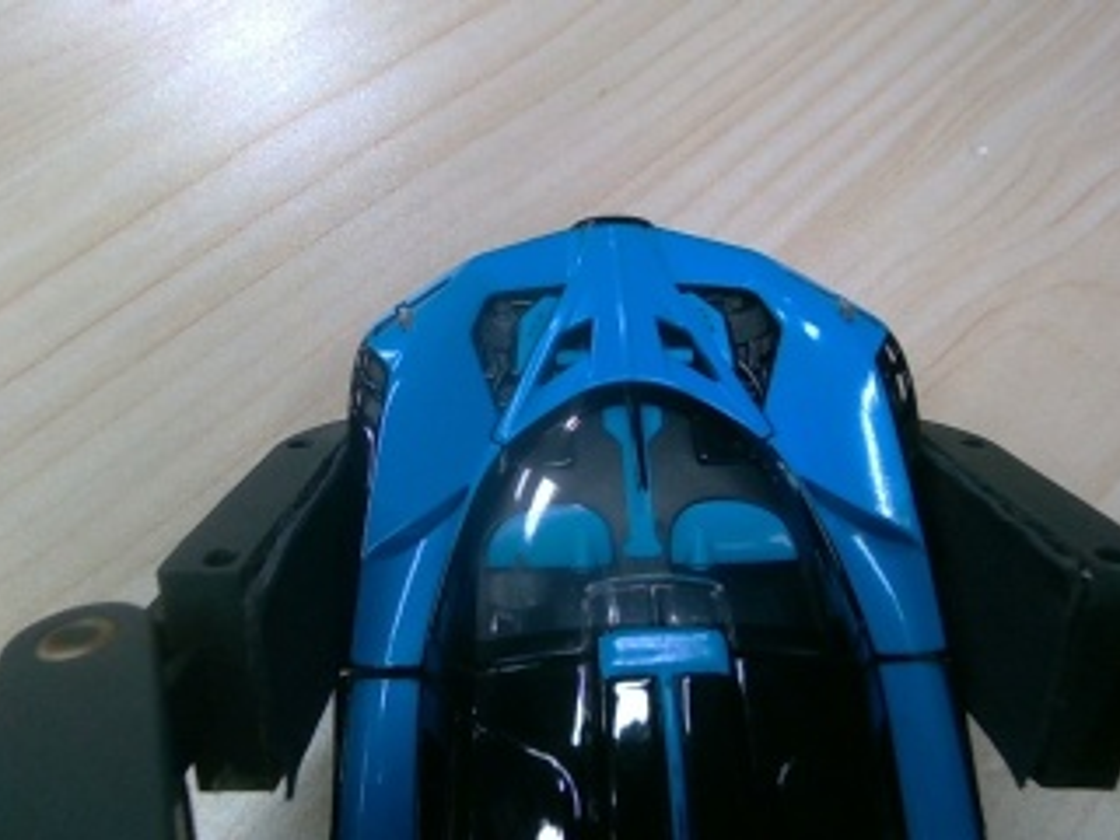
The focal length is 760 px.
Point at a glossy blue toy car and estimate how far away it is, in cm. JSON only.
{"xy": [649, 666], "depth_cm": 6.8}
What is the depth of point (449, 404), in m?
0.081
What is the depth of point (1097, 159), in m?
0.134
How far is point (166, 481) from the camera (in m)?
0.111
